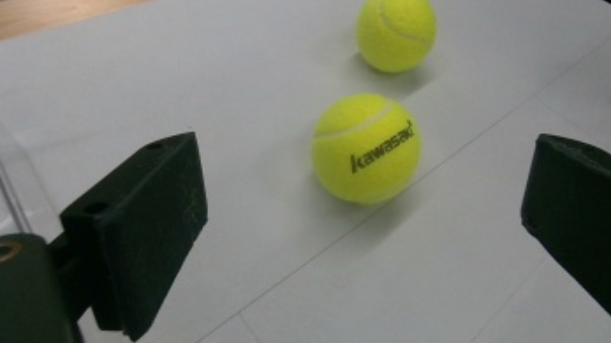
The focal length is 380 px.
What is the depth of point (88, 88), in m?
0.284
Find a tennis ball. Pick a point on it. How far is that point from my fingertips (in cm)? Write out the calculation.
Where the fingertips would meet: at (356, 169), depth ≈ 10.8 cm
Tennis ball: at (367, 136), depth ≈ 20.5 cm
Ahead = object depth − fingertip depth = 20.5 − 10.8 = 9.7 cm
Right of the fingertips ≈ 1.0 cm
Down from the fingertips ≈ -2.2 cm
Straight-line distance = √(ahead² + right² + down²) = √(9.7² + 1.0² + (-2.2)²) = 10.0 cm
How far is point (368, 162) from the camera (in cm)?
20.6
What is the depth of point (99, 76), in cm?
29.3
